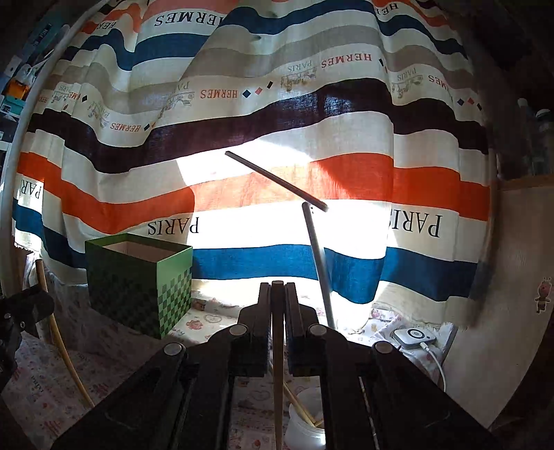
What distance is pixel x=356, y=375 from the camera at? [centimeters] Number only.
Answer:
5.2
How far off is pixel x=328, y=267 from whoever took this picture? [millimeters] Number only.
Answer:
322
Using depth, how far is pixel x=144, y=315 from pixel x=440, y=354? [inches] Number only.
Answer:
21.5
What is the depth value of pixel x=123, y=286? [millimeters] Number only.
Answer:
256
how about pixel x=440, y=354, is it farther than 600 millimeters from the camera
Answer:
No.
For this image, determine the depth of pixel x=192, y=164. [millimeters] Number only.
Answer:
360
